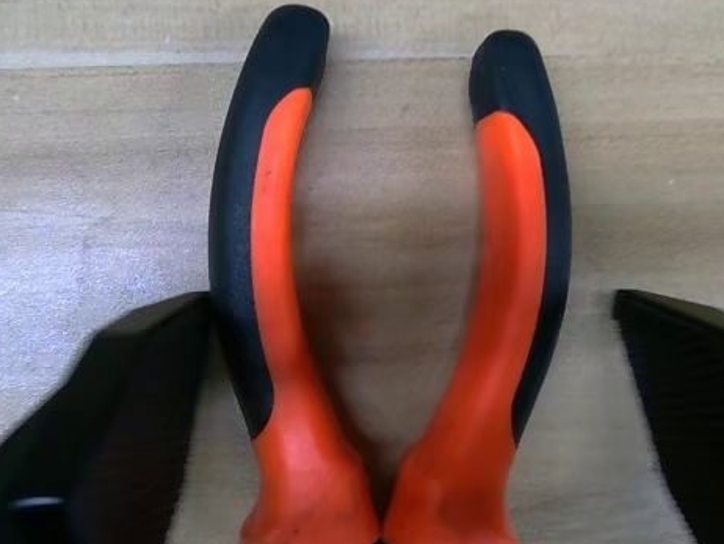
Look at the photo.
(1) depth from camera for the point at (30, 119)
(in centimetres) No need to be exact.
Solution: 11 centimetres
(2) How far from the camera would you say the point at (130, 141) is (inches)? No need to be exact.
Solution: 4 inches
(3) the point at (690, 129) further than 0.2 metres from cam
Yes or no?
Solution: no
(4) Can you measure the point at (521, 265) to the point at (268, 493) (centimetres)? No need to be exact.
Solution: 5 centimetres
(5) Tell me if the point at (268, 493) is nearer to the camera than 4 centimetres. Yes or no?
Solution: no
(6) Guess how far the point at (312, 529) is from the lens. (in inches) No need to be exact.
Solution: 4 inches
